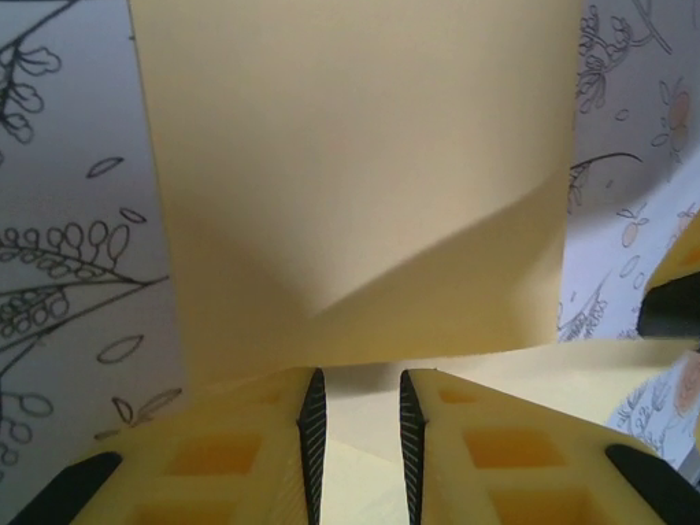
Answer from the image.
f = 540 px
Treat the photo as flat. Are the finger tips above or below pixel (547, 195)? below
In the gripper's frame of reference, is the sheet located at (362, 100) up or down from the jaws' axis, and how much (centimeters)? up by 4.6
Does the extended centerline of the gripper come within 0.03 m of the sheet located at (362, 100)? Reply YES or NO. NO
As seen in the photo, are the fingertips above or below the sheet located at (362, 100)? below
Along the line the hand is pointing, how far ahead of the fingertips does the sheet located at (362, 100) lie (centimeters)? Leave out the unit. 2.3
